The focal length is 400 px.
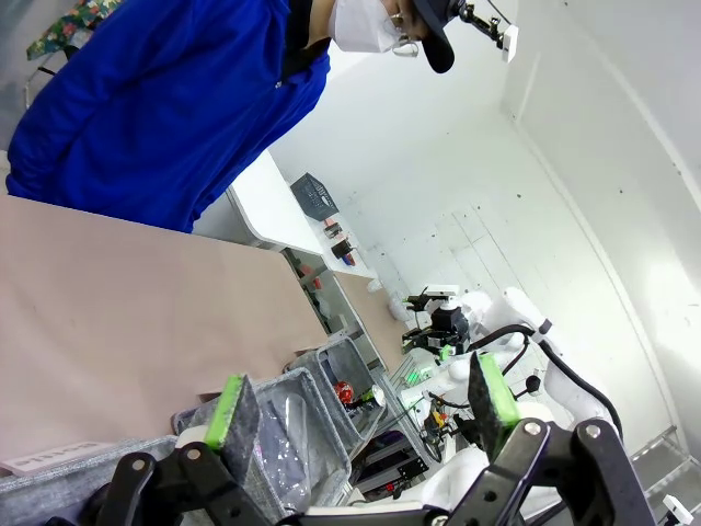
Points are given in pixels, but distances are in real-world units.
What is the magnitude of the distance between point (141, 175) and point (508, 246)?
327.2 centimetres

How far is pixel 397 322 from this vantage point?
2916 millimetres

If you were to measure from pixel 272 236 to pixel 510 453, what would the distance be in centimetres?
122.6

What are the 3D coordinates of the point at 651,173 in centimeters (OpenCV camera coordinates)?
(171.1, -54.2, 176.3)

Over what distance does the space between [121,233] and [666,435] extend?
4510 mm

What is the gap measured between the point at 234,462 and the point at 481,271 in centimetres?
355.4

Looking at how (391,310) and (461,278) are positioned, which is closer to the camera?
(391,310)

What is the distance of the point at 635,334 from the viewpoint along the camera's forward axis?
9.669 ft

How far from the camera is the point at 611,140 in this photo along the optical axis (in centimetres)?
197.7

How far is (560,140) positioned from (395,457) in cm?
252.0

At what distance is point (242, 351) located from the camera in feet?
2.43

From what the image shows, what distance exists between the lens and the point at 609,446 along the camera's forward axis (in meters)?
0.07

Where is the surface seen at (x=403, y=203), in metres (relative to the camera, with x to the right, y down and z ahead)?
(0.495, -0.613, 3.666)

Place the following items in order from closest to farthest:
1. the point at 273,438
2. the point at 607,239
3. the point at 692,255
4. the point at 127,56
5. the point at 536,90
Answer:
the point at 127,56
the point at 273,438
the point at 692,255
the point at 536,90
the point at 607,239

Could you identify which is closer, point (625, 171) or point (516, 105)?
point (625, 171)

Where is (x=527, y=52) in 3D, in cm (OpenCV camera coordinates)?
(118.8, -145.7, 221.6)

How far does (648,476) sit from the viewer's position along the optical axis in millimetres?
2677

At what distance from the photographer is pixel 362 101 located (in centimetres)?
264.2

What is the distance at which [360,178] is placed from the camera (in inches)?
143.70

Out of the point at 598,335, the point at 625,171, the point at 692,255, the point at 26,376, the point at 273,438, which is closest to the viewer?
the point at 26,376

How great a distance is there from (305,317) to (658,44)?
1817mm

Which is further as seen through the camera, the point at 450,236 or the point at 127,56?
the point at 450,236

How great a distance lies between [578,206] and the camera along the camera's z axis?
9.823 ft
